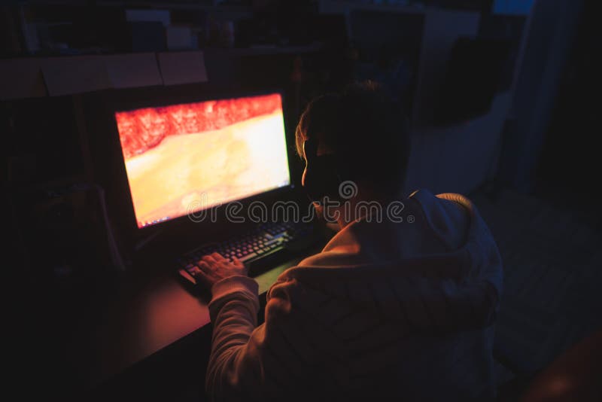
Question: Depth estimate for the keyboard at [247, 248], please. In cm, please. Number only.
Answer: 128.9

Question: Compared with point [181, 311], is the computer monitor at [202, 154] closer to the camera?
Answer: no

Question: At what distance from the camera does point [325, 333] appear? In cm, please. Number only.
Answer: 79.2

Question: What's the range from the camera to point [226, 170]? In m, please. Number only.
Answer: 1.380

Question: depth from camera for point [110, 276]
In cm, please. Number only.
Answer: 124.7

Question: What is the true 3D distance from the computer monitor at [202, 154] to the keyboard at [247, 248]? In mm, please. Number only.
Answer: 287

